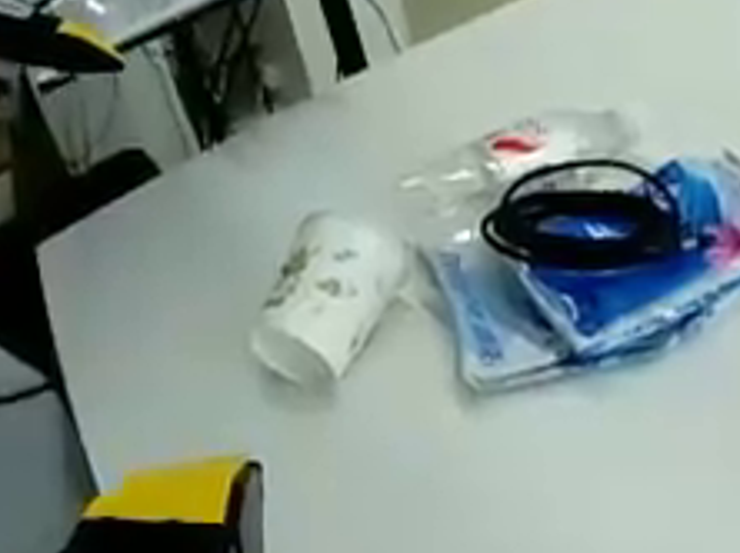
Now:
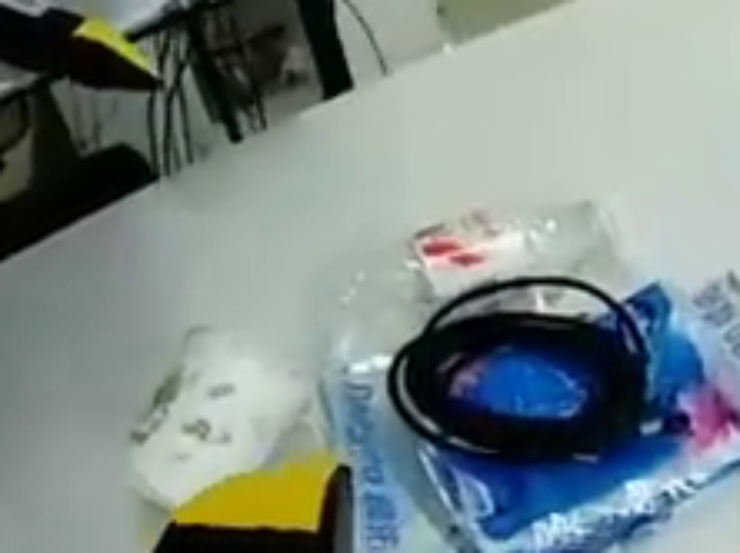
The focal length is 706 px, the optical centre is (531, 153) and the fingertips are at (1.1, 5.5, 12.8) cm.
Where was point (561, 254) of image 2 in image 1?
[598, 145]
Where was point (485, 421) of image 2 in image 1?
[566, 247]
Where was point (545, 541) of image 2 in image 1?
[620, 336]
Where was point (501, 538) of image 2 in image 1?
[588, 334]
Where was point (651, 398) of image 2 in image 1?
[686, 225]
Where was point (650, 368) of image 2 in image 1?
[681, 208]
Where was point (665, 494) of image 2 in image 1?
[706, 294]
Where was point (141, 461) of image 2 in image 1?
[279, 319]
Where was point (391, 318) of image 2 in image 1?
[459, 208]
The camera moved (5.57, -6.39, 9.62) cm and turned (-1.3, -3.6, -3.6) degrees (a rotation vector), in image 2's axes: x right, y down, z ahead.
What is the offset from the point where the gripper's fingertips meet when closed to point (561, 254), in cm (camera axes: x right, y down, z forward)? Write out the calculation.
Match in image 1: (598, 145)
Lens distortion: small
Corrected for the turn = (598, 145) rotated by (1.3, 3.6, 3.6) degrees = (644, 135)
Shift in y = 135 - 254 = -119 px
Pixels from centre = 135 - 153 = -18 px
Depth = (focal length · move down - pixels from centre · move ahead) / shift = (706 · (-6.39) - (-18) · 9.62) / (-119) = (-4511.34 - (-173.16)) / (-119) = -4338.18 / (-119) = 36.5 cm
Right of the camera = (x - centre x) · depth / focal length = (561 - 531) · 36.5 / 706 = 1.6 cm
Down from the camera = (y - centre y) · depth / focal length = (254 - 153) · 36.5 / 706 = 5.2 cm
From the fingertips = (right, down, depth) - fingertips = (1.6, 5.2, 36.5) - (1.1, 5.5, 12.8) = (0.5, -0.3, 23.7) cm
Between the fingers? no
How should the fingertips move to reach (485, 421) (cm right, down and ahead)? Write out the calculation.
Match in image 1: (566, 247)
Lens distortion: too large to triangulate
Depth ≈ 25.9 cm
Right of the camera ≈ -1.8 cm
Down from the camera ≈ 10.4 cm
From the fingertips = (right, down, depth) - fingertips = (-1.8, 10.4, 25.9) - (1.1, 5.5, 12.8) = (-2.9, 4.9, 13.1) cm
Between the fingers? no
